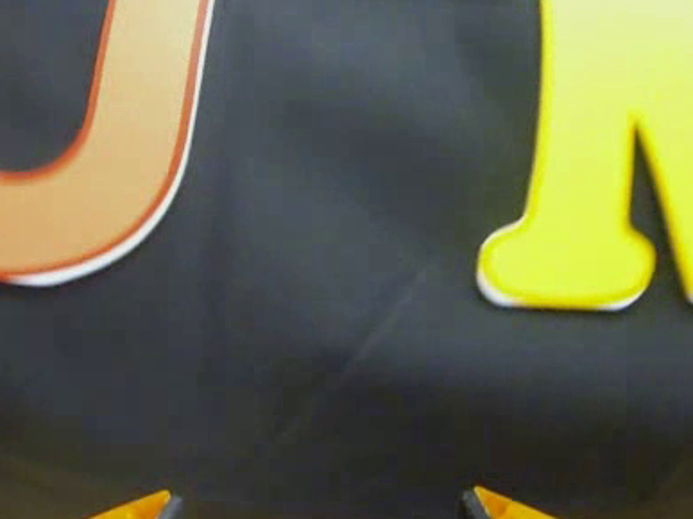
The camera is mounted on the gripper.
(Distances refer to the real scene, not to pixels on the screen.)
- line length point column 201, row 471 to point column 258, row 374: 8.6 cm
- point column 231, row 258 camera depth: 30.4 cm
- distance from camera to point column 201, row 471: 32.2 cm
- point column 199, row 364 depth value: 30.8 cm
